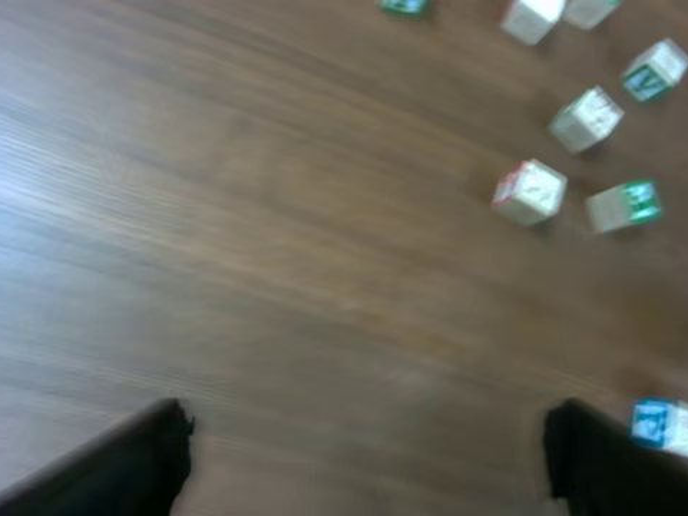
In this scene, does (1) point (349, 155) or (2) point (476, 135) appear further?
(2) point (476, 135)

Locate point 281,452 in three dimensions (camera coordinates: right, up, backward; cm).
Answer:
(-3.5, -10.9, -26.3)

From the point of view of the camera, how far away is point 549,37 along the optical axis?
375mm

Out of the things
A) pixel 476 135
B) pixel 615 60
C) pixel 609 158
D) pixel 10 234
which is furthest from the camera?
pixel 615 60

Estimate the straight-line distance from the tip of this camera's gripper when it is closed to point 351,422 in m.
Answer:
0.191

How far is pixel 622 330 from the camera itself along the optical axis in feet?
1.091

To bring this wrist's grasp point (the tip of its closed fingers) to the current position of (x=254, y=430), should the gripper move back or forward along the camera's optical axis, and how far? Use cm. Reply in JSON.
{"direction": "forward", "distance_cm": 16.7}

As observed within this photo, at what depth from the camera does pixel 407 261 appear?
0.997 feet

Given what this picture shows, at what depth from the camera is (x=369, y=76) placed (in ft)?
1.070

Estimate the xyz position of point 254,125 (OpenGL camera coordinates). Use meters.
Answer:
(-0.056, 0.084, -0.299)

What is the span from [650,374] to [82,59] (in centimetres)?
43.6

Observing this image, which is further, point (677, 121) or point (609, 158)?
point (677, 121)

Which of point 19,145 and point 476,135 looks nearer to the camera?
point 19,145

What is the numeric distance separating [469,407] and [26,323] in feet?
0.837

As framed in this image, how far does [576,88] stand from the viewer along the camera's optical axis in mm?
370

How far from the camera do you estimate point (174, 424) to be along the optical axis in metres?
0.086

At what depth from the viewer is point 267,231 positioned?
0.287 meters

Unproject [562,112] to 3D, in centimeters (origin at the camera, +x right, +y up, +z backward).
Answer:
(16.5, 11.0, -34.1)

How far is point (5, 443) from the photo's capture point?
0.235m

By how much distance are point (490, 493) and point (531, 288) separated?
13.8 centimetres

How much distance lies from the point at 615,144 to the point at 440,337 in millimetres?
229

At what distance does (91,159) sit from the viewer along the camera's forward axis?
272 mm

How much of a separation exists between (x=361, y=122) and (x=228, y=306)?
150 mm

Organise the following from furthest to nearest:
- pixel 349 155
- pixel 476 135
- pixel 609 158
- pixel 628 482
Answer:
pixel 609 158
pixel 476 135
pixel 349 155
pixel 628 482

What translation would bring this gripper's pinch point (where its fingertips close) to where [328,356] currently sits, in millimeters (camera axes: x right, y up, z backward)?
(-14, -25, -185)

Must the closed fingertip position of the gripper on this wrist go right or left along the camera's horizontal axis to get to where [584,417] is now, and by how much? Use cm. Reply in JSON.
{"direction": "right", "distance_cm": 3.6}

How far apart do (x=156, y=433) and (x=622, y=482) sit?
0.242 ft
